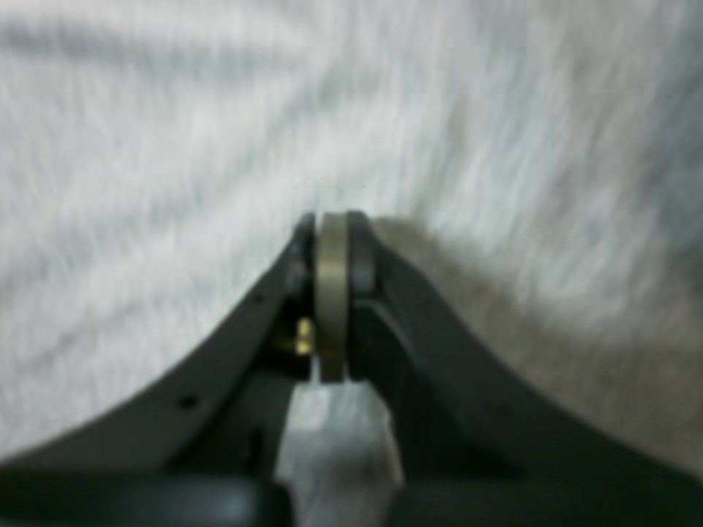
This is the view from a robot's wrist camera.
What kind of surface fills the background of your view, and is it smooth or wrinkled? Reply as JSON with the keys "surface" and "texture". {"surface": "fabric", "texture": "wrinkled"}
Checking: how far is the cloth seen at (x=90, y=147) from my camera right now? Measure in meters. 0.162
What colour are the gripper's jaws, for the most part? The jaws are mostly black.
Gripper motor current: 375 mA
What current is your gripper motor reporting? 375 mA
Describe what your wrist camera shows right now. A crumpled, soft-looking fabric fills most of the view, with folds and shadows across it. At the bottom, the dark jaws of the gripper reach in from both sides and come together near the middle. The picture is rather blurry.
